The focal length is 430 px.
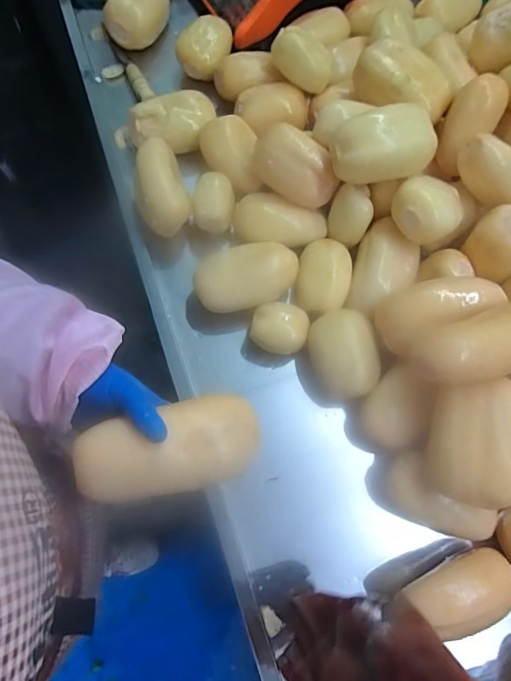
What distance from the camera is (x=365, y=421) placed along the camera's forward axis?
528mm

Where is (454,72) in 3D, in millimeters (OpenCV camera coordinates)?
(290, -391, 627)

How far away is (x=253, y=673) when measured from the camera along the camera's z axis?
3.447 feet

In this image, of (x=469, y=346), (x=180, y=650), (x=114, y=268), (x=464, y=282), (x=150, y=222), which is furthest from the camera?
(x=114, y=268)

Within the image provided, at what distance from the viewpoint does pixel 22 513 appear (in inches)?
10.30

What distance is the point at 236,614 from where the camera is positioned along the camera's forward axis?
1109 millimetres

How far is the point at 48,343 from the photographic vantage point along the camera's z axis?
1.206ft

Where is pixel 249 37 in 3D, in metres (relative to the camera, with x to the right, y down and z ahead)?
(-0.011, -0.501, 0.711)

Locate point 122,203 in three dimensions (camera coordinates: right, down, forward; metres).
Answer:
(-0.198, -0.203, 0.639)

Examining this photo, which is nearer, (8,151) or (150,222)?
(150,222)

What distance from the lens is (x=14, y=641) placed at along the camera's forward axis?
0.231 meters

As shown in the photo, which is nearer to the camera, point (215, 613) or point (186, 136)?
point (186, 136)

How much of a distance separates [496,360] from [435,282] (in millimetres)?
118

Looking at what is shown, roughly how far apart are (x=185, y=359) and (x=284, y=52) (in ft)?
1.547

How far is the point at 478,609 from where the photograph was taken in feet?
1.409

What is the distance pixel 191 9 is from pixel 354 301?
2.117 ft

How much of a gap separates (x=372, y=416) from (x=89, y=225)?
1153 millimetres

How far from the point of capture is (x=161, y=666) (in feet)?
3.496

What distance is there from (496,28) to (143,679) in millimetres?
1449

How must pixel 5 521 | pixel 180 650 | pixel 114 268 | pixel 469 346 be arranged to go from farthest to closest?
pixel 114 268 > pixel 180 650 > pixel 469 346 > pixel 5 521

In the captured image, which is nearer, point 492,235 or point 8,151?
point 492,235

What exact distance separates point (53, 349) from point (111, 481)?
12.4cm

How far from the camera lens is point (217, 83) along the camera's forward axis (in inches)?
26.66
